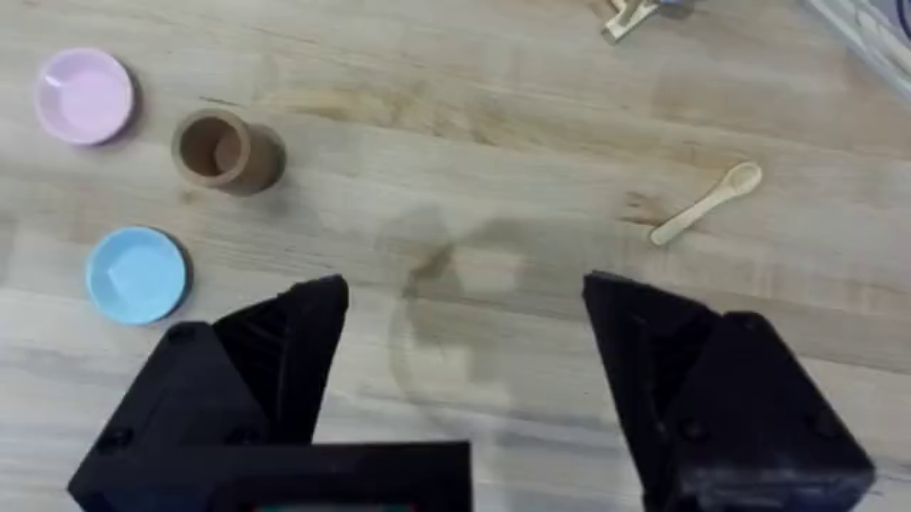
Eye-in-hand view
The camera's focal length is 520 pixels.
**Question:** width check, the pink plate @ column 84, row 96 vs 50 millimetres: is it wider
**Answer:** yes

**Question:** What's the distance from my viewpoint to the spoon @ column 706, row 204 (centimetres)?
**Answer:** 44.3 centimetres

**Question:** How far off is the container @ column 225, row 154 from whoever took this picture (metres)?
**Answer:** 0.422 metres

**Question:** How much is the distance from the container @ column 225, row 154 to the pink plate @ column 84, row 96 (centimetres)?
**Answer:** 13.0 centimetres

